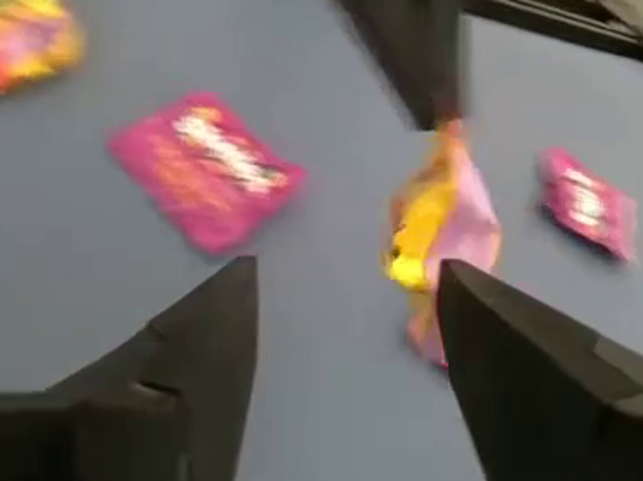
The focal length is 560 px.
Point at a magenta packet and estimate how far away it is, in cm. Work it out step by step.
Location: (216, 177)
Endpoints: (159, 111), (261, 221)
Size in the image = sqrt((261 - 159)^2 + (221 - 111)^2) = 150 px
True size: about 8.3 cm
Depth = focal length * true size / size in the image = 560 * 8.3 / 150 = 31.0 cm
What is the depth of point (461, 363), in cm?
9.2
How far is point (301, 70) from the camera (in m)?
0.37
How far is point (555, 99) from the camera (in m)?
0.47
